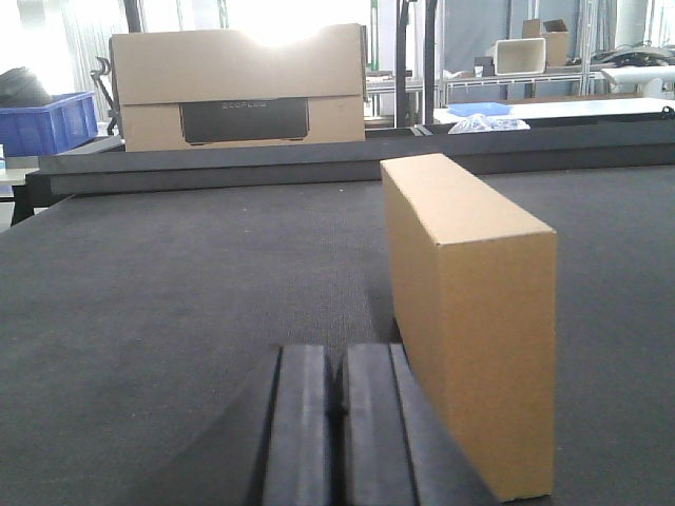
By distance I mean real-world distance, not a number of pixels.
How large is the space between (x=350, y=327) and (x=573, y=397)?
0.608 feet

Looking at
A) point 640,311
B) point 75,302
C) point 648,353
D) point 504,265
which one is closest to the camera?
point 504,265

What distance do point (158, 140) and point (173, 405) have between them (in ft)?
2.428

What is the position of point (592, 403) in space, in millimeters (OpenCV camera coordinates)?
(176, 115, 353)

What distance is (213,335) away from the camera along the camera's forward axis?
46.9 centimetres

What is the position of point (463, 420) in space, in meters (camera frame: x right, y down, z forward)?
(0.069, 0.096, 0.268)

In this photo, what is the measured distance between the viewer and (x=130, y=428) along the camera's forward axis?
1.169 feet

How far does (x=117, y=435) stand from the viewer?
0.350 meters

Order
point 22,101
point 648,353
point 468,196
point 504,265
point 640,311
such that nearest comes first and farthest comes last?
1. point 504,265
2. point 468,196
3. point 648,353
4. point 640,311
5. point 22,101

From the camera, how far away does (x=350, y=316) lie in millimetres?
489

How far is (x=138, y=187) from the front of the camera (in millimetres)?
1017

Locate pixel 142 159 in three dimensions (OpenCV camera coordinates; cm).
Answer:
(-35.1, -13.6, 99.9)

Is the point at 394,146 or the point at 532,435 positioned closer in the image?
the point at 532,435

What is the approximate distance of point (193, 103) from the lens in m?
1.002

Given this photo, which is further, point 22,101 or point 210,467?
point 22,101

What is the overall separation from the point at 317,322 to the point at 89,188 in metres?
0.717

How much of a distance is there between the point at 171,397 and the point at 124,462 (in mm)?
63

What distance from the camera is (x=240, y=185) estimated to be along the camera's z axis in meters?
1.022

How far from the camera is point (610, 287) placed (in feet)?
1.705

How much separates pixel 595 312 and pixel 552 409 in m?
0.241

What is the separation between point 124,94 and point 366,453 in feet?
3.405

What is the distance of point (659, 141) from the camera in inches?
39.45

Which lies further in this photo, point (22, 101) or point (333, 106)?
point (22, 101)
